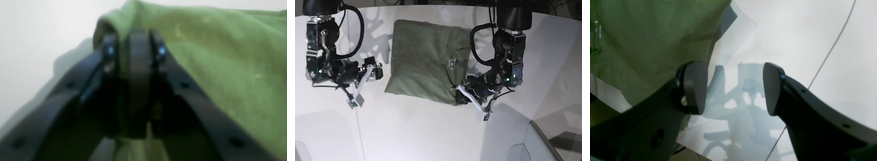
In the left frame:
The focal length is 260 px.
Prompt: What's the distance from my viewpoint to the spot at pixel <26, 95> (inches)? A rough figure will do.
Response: 6 inches

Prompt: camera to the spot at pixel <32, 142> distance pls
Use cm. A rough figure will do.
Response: 6 centimeters

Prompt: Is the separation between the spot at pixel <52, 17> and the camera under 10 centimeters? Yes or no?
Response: No

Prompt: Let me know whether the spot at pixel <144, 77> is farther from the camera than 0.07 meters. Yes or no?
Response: Yes

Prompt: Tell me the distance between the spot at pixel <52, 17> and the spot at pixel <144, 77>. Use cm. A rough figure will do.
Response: 9 centimeters

